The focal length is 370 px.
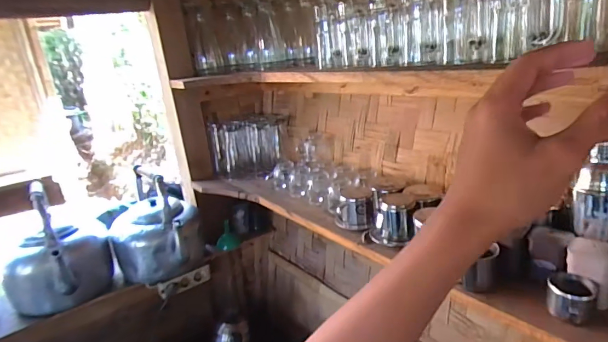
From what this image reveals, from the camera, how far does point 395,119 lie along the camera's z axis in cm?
84.0

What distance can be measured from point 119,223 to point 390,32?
981mm

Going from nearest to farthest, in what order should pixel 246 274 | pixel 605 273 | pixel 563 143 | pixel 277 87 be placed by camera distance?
pixel 563 143 < pixel 605 273 < pixel 277 87 < pixel 246 274

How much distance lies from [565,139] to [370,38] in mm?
526

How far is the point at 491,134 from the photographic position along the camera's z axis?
242 millimetres

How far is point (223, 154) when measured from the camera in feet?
3.684

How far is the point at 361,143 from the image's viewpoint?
3.047 feet

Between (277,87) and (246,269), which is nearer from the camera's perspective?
(277,87)

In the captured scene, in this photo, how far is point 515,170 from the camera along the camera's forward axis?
0.231 meters

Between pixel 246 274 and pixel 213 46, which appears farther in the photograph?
pixel 246 274

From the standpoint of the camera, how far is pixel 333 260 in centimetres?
107.5

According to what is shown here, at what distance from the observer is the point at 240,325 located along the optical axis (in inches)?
40.04

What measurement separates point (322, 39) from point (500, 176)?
25.14 inches

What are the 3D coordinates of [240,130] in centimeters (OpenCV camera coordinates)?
(-18.4, -11.6, 105.3)

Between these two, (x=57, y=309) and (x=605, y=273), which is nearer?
(x=605, y=273)

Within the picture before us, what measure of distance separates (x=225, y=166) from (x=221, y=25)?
418 millimetres

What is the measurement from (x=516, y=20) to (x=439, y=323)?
609 mm

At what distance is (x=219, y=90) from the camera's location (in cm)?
112.5

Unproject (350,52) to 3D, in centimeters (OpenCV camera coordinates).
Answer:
(9.6, -24.3, 75.0)

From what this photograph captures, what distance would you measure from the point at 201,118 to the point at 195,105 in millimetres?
43

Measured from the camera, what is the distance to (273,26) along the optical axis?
100.5cm

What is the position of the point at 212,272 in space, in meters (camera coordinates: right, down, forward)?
(-0.303, 0.336, 1.209)

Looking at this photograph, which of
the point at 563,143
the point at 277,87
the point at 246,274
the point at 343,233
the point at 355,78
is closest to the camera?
the point at 563,143
